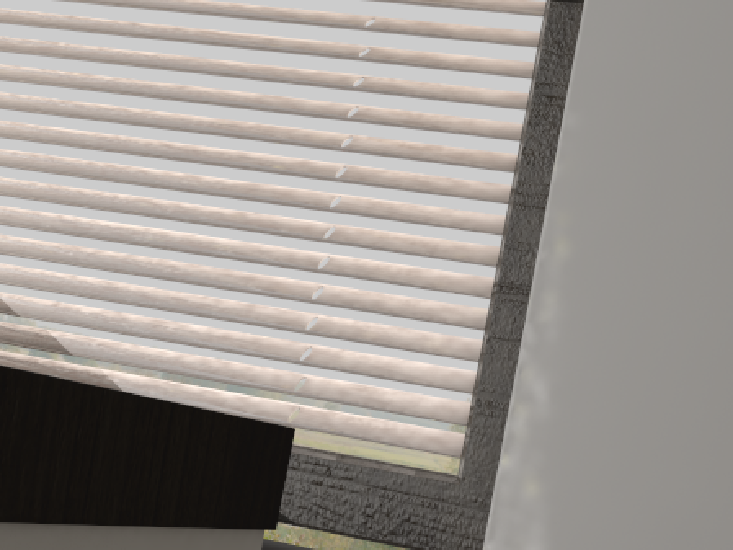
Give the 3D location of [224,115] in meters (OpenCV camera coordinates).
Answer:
(-1.09, -1.22, 11.37)

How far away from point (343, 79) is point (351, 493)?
476mm

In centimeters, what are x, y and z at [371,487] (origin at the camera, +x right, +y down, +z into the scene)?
(1, 23, 154)

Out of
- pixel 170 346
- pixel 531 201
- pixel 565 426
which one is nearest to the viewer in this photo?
pixel 565 426

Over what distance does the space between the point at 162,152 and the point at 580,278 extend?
0.66 m

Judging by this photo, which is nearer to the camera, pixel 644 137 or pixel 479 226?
pixel 644 137

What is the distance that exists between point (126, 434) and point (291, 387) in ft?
3.43

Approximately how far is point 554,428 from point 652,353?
10cm

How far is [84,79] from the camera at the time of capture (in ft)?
5.87

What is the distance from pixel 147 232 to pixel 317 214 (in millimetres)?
10079

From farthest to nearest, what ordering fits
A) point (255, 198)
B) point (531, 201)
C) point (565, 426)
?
1. point (255, 198)
2. point (531, 201)
3. point (565, 426)

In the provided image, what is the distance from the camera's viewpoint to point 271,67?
5.63 feet

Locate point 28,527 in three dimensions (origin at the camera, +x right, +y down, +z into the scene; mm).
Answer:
(-123, 92, 527)

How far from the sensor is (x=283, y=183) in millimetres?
11631

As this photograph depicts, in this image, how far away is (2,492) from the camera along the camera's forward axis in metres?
0.50

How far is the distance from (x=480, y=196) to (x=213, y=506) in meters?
0.97

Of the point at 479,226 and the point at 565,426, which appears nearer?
the point at 565,426

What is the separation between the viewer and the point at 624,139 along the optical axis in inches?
49.0

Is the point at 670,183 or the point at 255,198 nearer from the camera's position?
the point at 670,183

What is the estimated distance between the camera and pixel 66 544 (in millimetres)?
553

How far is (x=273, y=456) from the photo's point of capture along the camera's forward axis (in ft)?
2.36

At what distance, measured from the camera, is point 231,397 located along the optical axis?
1.66 m

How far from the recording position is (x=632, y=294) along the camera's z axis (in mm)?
1216
